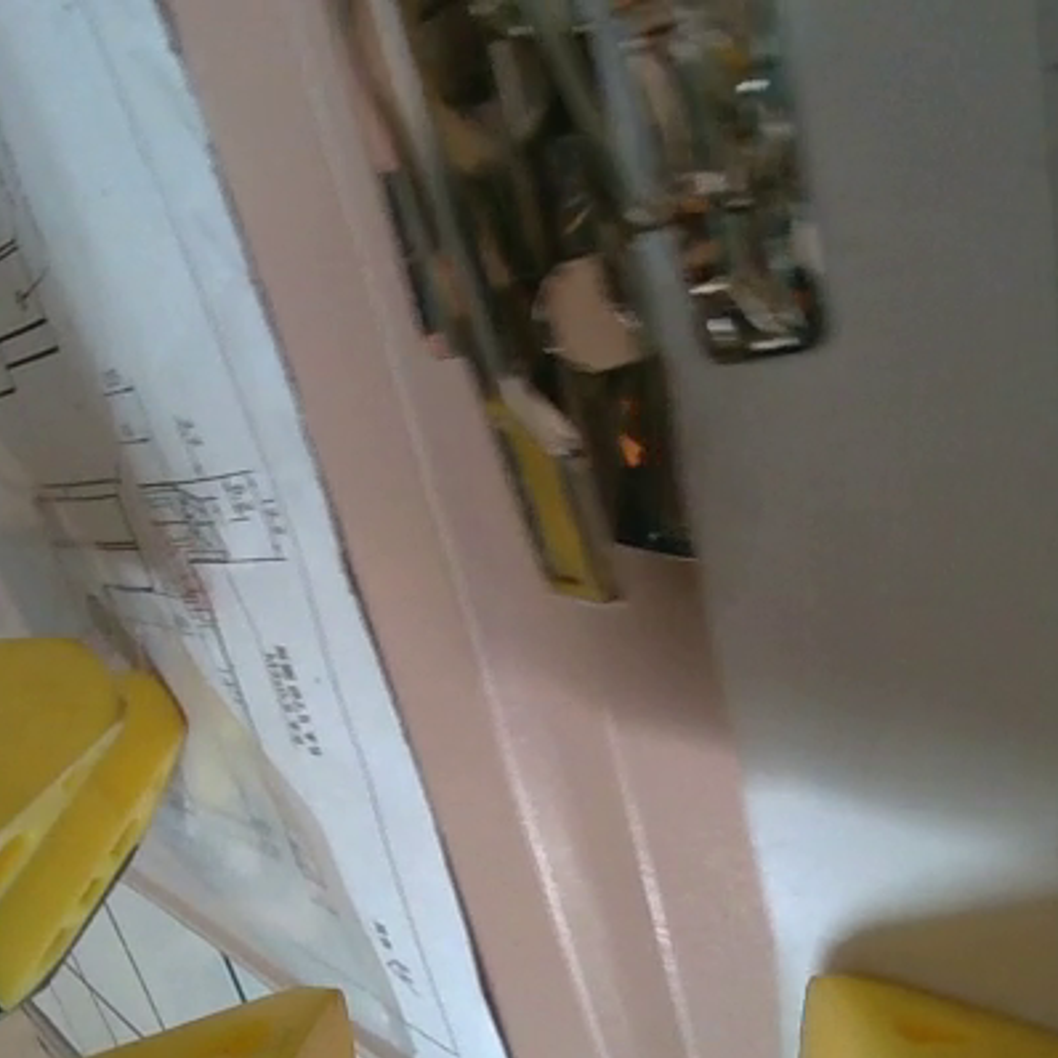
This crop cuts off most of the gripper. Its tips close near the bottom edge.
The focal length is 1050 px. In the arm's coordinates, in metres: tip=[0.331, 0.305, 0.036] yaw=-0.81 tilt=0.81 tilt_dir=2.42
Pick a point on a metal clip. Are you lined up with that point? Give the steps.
Metal clip: at (724, 224)
Going straight down, the gripper lands at: (709, 924)
Error right in the picture ≈ 0.000 m
Error up in the picture ≈ 0.065 m
Picture right, in the arm's axes = (cos(yaw), sin(yaw)) = (cos(-0.81), sin(-0.81)) = (0.689, -0.724)
Picture up, in the arm's axes = (-sin(yaw), cos(yaw)) = (0.724, 0.689)
Move = error right * picture right + error up * picture up = 0.000 * (0.689, -0.724) + 0.065 * (0.724, 0.689) = (0.047, 0.045) m
Goal = tip + move = (0.331, 0.305) + (0.047, 0.045) = (0.378, 0.350) m
Length of the move = sqrt(0.047^2 + 0.045^2) = 0.065 m
Lined up (within 0.02 m)? 0.065 >= 0.02, so no
